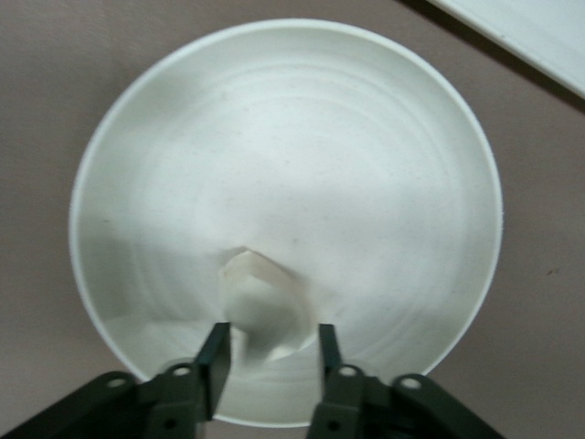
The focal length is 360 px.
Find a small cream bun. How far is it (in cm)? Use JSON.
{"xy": [260, 306], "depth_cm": 17.0}
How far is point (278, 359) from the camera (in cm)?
19.9
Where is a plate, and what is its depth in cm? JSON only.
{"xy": [366, 137], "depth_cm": 16.9}
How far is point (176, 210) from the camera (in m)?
0.166
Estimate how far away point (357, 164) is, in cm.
17.3
